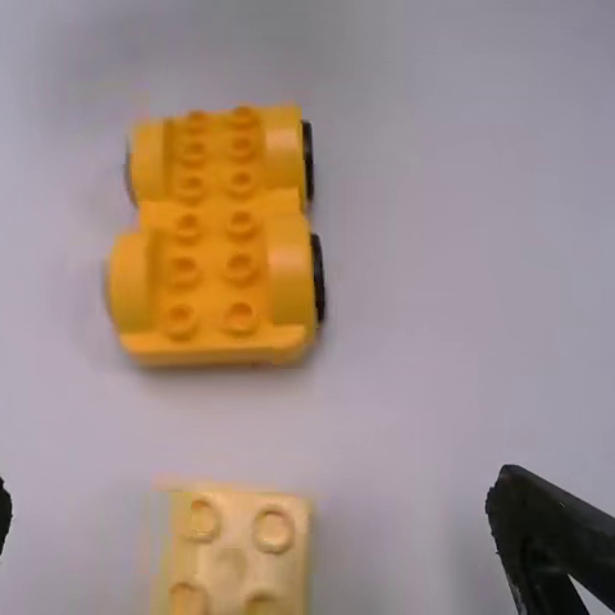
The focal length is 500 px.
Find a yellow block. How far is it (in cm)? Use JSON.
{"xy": [235, 552], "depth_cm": 10.5}
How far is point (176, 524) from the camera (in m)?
0.109
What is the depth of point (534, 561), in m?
0.082
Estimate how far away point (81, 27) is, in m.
0.256
